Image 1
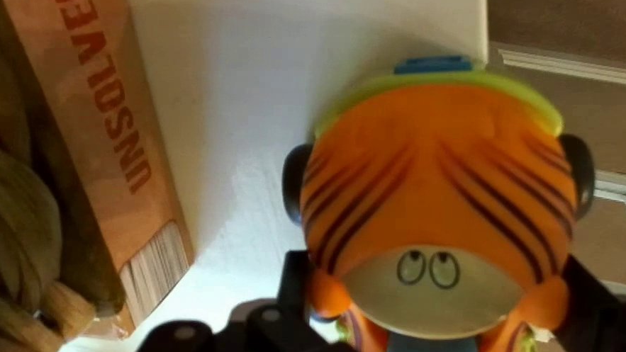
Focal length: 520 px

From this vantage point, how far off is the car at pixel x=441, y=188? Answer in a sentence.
Along the camera's viewing axis, the car at pixel x=441, y=188 is 132mm out.
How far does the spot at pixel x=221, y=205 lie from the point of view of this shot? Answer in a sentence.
Judging by eye, the spot at pixel x=221, y=205 is 214mm from the camera.
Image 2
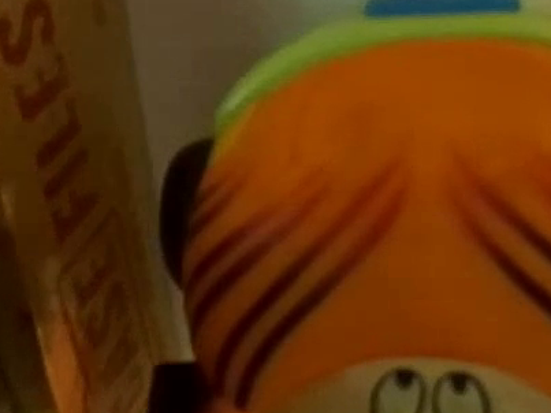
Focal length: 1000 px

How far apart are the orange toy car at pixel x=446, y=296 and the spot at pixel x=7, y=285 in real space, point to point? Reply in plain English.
Straight-line distance, the orange toy car at pixel x=446, y=296 to the spot at pixel x=7, y=285: 68mm.
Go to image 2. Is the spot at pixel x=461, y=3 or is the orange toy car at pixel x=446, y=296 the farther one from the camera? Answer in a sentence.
In terms of distance to the camera, between the spot at pixel x=461, y=3 and the orange toy car at pixel x=446, y=296 the larger belongs to the spot at pixel x=461, y=3.
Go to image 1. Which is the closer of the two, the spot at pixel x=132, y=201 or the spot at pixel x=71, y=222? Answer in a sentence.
In the depth comparison of the spot at pixel x=132, y=201 and the spot at pixel x=71, y=222, the closer one is the spot at pixel x=71, y=222.
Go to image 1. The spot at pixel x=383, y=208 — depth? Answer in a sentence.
In camera coordinates, the spot at pixel x=383, y=208 has a depth of 137mm.
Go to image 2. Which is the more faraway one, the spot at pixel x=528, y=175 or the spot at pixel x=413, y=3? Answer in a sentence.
Comparing the spot at pixel x=413, y=3 and the spot at pixel x=528, y=175, the more distant object is the spot at pixel x=413, y=3.
